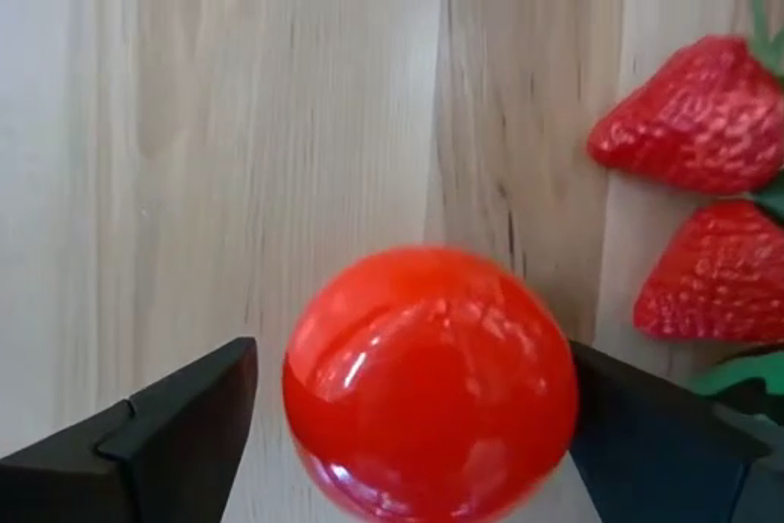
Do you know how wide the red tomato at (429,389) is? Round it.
I'd put it at 5 centimetres.

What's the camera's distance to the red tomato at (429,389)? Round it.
8 centimetres, roughly.

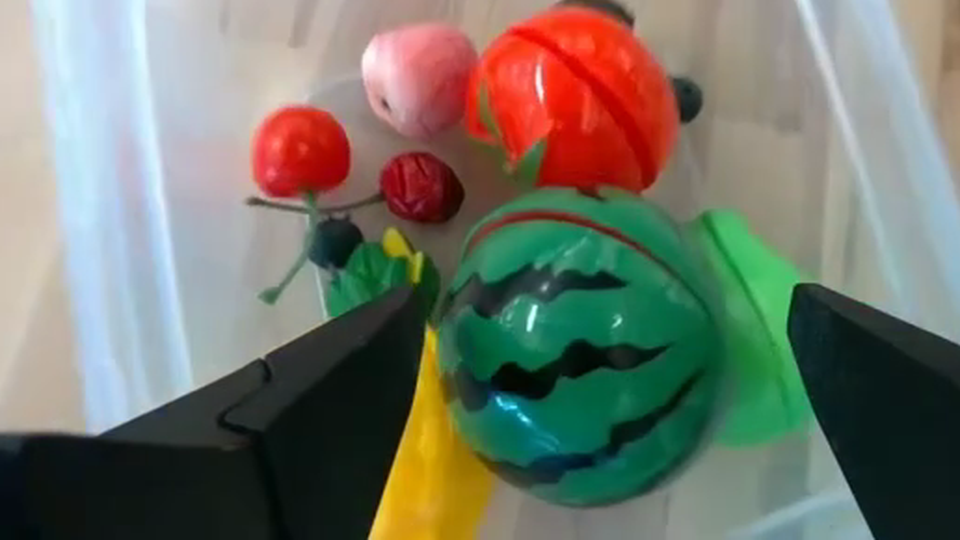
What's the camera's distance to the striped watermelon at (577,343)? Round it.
10 centimetres, roughly.

